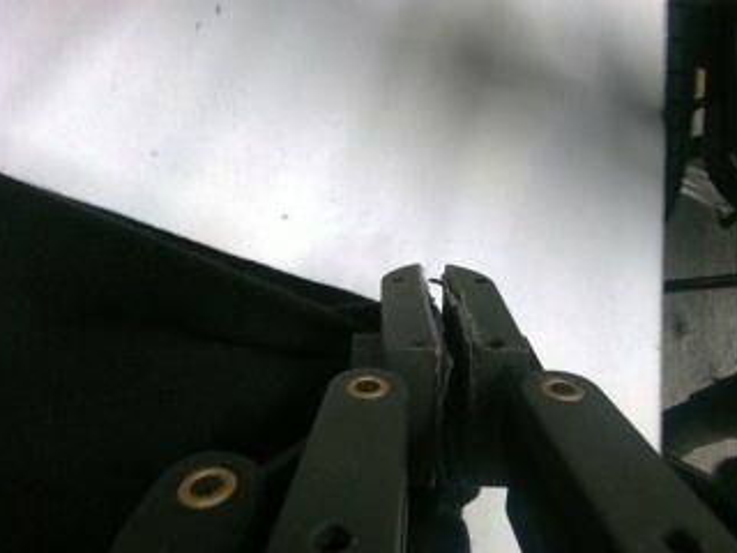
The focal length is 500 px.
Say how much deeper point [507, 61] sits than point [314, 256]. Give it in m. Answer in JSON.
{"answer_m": 0.048}

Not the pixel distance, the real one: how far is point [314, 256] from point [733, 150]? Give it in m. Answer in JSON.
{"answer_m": 0.665}

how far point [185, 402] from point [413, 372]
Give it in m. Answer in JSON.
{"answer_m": 0.058}

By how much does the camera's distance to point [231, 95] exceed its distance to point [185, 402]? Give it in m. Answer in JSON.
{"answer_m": 0.038}

